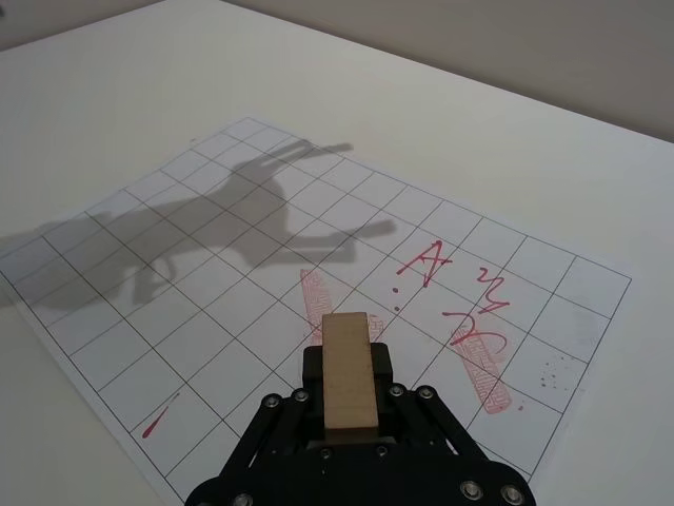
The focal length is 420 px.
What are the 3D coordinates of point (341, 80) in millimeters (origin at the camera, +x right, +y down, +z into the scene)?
(2, -137, 328)

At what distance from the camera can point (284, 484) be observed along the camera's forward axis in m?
0.099

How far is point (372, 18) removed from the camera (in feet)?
1.266

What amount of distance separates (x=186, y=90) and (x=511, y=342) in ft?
1.038

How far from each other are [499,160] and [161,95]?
0.276m

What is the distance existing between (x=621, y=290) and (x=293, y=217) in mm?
175

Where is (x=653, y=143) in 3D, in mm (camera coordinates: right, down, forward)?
(199, -69, 259)

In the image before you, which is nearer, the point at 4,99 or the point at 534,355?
the point at 534,355

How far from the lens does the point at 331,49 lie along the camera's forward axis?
36.0cm

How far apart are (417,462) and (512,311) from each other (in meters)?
0.112

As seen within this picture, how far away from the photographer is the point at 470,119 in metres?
0.285

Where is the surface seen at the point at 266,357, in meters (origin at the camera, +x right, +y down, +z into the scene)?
(-0.034, 0.050, 0.198)

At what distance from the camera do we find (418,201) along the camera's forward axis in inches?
9.57

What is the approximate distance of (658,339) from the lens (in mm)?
181

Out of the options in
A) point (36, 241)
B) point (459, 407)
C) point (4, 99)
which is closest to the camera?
point (459, 407)

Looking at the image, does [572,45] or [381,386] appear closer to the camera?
[381,386]

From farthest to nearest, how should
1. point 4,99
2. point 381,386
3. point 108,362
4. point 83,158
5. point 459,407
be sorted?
1. point 4,99
2. point 83,158
3. point 108,362
4. point 459,407
5. point 381,386

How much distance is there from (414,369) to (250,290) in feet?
0.311

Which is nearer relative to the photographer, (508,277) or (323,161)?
(508,277)

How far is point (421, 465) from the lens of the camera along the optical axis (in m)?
0.104

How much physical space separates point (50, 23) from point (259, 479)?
573 millimetres

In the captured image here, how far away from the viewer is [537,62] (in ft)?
1.020

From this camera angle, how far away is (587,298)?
0.196 m
